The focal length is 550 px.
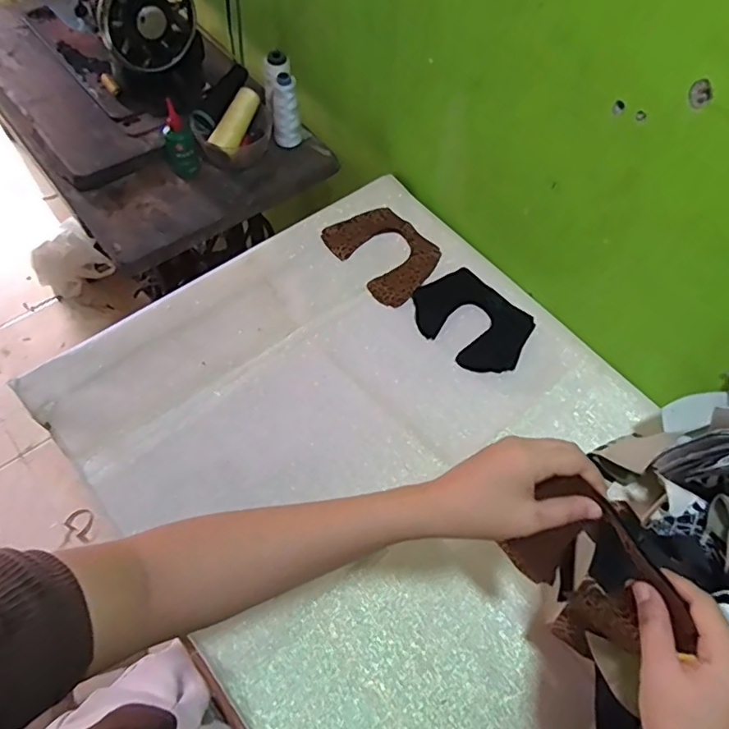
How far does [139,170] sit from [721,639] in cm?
90.4

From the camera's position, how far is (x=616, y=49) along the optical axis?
513 millimetres

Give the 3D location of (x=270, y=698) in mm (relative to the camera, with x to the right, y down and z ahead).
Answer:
(-89, 317, 522)

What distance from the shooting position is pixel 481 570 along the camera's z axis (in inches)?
23.32

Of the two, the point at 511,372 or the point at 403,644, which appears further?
the point at 511,372

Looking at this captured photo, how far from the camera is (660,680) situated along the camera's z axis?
32.2 cm

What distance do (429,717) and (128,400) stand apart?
47.9cm

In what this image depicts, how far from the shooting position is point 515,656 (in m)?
0.549

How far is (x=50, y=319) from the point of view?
5.111 feet

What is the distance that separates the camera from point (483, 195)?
773mm

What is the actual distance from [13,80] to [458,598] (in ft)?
3.510

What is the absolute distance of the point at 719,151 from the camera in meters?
0.489

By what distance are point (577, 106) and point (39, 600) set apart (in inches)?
24.51

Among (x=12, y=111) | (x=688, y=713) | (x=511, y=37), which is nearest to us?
(x=688, y=713)

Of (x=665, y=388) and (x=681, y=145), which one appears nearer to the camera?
(x=681, y=145)

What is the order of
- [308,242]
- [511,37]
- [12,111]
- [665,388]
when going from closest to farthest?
[511,37] < [665,388] < [308,242] < [12,111]

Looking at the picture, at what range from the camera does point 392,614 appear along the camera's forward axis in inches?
22.32

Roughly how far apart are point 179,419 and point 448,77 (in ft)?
1.788

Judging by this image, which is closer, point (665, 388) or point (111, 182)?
point (665, 388)

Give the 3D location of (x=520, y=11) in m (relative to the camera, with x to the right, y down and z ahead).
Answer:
(0.161, -0.365, 0.570)

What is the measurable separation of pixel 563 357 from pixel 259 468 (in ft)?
1.373

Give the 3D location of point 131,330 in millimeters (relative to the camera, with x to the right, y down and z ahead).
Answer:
(-300, -44, 710)

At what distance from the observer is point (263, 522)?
361mm
